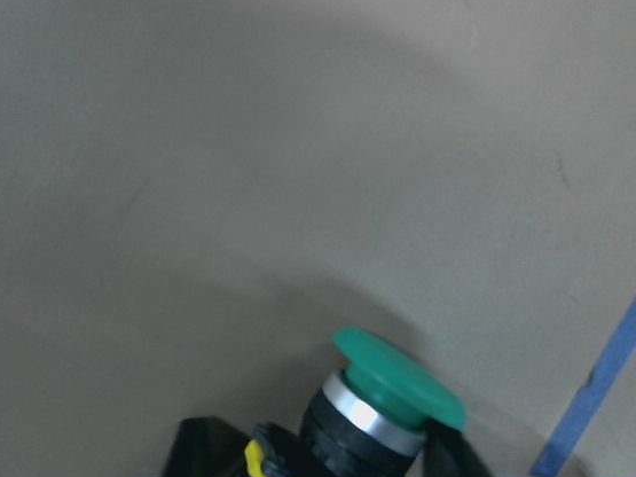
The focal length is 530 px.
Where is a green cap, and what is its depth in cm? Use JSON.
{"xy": [402, 392], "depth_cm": 12.8}
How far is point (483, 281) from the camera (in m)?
0.162
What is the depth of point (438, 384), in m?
0.141
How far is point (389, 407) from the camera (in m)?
0.130
